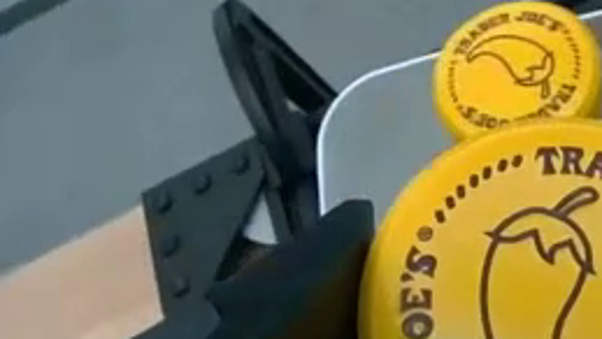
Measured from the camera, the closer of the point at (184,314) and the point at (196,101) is the point at (184,314).
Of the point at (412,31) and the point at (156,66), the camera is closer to the point at (412,31).
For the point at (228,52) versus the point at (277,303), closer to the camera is the point at (277,303).
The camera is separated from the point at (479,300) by 83 mm.
